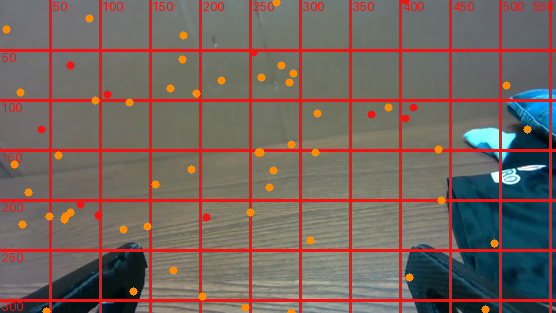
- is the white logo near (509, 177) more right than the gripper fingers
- yes
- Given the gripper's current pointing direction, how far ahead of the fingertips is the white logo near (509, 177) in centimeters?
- 23.2 cm
